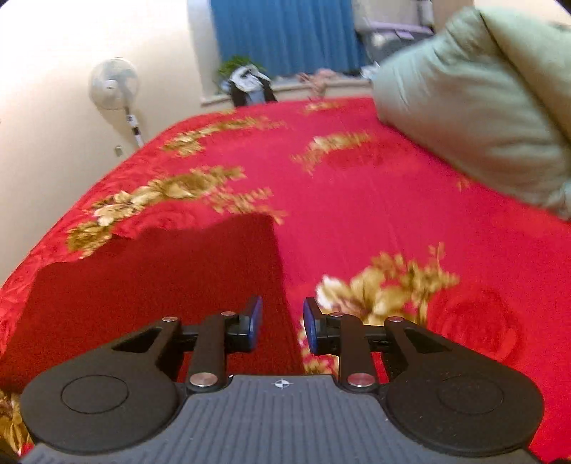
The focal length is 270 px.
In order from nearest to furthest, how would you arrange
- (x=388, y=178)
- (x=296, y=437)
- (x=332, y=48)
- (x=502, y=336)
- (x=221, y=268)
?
(x=296, y=437) < (x=502, y=336) < (x=221, y=268) < (x=388, y=178) < (x=332, y=48)

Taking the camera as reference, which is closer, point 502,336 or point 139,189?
point 502,336

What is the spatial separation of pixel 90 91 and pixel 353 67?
2.28 metres

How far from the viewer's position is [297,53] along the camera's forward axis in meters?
2.06

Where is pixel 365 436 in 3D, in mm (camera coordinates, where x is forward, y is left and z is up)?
(39, -16, -37)

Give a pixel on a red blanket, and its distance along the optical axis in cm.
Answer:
[375,214], 44.3 cm

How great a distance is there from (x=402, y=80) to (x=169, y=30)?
1.84 metres

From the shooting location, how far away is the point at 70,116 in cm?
129.1

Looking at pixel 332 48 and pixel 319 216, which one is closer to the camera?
pixel 319 216

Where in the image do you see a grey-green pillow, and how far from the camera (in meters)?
(475, 104), 0.410 meters

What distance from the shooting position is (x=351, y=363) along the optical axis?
6.4cm

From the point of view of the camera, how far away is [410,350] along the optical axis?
0.218 feet

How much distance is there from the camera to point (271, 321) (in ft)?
0.95

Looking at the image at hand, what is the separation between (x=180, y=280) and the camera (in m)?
0.34

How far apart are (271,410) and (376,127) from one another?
990 millimetres

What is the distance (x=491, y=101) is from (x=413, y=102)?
26.0 cm

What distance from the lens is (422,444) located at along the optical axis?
0.111ft

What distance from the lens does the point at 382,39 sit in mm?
1466

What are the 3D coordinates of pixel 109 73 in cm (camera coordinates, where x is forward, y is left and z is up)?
(137.2, 127.8, 122.0)
